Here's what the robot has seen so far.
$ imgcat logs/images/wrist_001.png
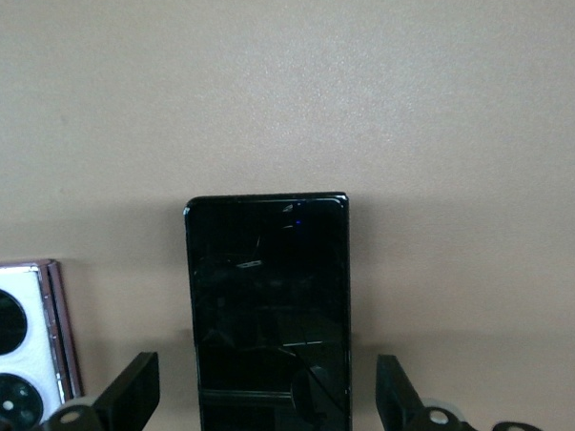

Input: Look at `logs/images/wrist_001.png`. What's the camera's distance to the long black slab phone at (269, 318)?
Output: 6.3 in
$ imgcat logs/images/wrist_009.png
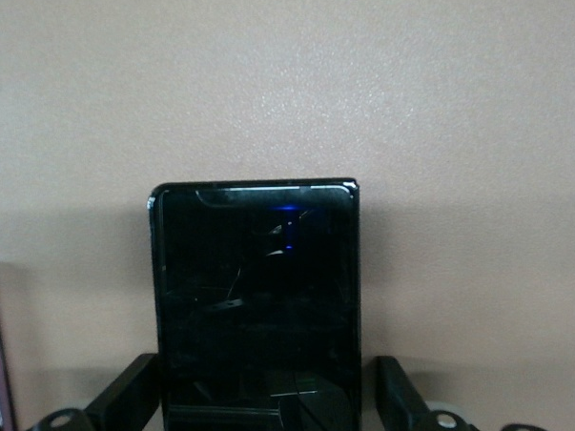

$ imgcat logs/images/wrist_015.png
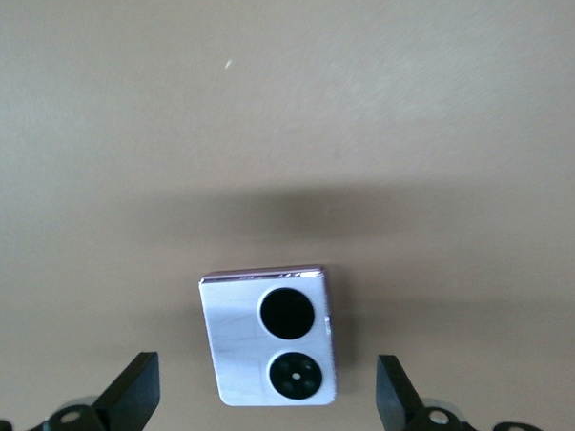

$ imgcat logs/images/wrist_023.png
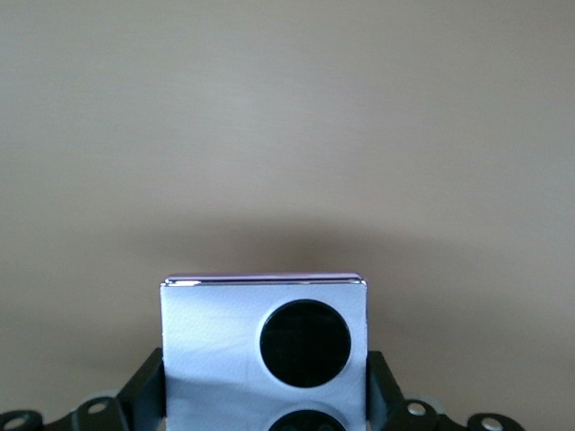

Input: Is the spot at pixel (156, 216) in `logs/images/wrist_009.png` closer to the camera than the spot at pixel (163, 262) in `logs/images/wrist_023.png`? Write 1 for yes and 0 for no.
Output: 1
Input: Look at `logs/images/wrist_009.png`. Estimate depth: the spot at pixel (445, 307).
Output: 5.3 in
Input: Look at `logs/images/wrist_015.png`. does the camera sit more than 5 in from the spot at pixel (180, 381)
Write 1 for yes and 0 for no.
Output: 1
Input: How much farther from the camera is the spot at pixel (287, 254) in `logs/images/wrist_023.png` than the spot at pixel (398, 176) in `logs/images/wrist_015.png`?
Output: 1.2 in
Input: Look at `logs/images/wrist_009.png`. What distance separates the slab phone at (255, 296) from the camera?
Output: 4.8 in
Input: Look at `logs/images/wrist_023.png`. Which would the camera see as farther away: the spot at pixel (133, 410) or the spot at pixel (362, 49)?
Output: the spot at pixel (362, 49)
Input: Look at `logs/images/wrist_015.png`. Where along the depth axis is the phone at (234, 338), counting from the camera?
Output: 8.5 in
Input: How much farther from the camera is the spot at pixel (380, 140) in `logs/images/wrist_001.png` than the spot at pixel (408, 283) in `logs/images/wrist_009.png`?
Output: 1.1 in
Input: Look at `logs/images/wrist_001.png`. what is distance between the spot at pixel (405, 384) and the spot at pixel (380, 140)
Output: 3.8 in
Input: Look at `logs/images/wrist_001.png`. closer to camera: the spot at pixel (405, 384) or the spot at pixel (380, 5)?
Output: the spot at pixel (405, 384)
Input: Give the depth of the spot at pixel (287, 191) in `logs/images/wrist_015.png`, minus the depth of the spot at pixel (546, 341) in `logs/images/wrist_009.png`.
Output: 3.0 in
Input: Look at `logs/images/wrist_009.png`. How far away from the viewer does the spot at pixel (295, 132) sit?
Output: 5.1 in
